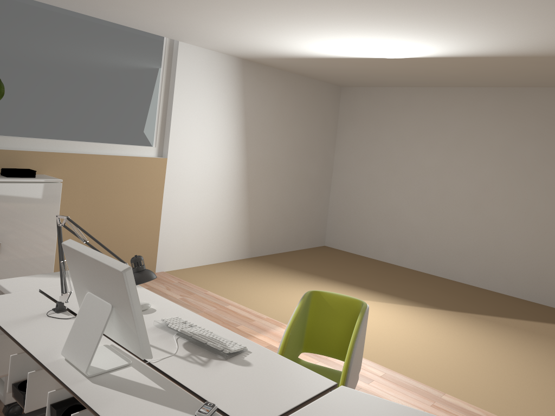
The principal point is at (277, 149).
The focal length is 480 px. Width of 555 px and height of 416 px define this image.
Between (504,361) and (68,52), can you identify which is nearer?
(504,361)

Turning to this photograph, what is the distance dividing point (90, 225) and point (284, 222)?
9.94 feet

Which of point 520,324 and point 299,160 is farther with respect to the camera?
point 299,160

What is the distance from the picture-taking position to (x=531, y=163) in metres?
5.92

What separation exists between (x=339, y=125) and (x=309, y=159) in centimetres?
88

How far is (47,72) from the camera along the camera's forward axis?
14.5 feet

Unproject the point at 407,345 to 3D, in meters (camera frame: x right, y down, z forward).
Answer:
(1.11, 1.68, 4.08)

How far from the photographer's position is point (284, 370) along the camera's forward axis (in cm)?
192

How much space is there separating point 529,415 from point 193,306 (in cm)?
280

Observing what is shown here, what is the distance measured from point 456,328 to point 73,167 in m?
4.00

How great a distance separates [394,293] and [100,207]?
342 centimetres

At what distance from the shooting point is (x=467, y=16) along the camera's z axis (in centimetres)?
335

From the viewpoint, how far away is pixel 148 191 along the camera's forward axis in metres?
5.23

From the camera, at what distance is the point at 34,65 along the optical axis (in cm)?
433

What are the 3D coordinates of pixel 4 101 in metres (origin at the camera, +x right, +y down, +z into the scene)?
(-2.39, -0.42, 4.17)

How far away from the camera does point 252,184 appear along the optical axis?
21.2 feet

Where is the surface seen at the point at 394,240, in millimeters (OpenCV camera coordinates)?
(1737, 1359, 7062)

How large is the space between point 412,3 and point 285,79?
12.0 ft

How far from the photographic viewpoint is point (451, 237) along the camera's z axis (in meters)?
6.52

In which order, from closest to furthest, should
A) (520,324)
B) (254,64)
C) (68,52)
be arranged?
(68,52), (520,324), (254,64)

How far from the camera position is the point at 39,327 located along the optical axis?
2086 mm

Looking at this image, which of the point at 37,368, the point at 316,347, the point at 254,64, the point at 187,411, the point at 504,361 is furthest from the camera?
the point at 254,64

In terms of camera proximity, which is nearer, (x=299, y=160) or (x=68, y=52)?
(x=68, y=52)
